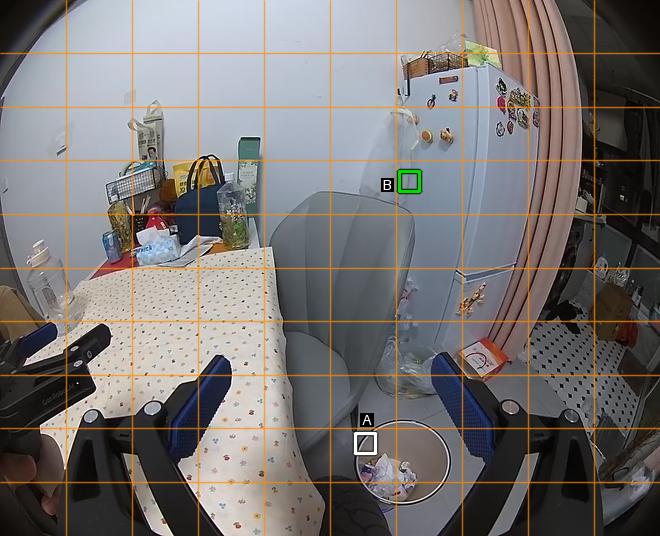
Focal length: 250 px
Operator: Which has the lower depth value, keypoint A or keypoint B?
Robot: Keypoint A sits closer.
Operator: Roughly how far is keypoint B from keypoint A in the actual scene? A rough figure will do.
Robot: Estimated: 1116 millimeters.
